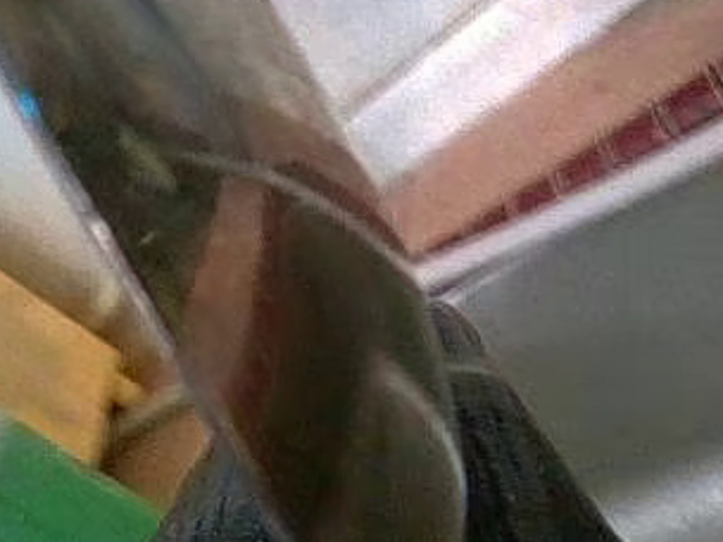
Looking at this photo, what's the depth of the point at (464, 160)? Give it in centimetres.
I'd estimate 38.3 centimetres.
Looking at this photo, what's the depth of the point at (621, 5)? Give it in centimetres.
I'd estimate 35.7 centimetres.
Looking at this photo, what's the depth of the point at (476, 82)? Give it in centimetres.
I'd estimate 38.4 centimetres.
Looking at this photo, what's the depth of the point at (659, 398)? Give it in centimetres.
I'd estimate 35.2 centimetres.
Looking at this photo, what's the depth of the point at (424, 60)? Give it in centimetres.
I'd estimate 38.1 centimetres.
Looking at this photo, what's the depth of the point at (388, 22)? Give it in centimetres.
I'd estimate 37.3 centimetres.
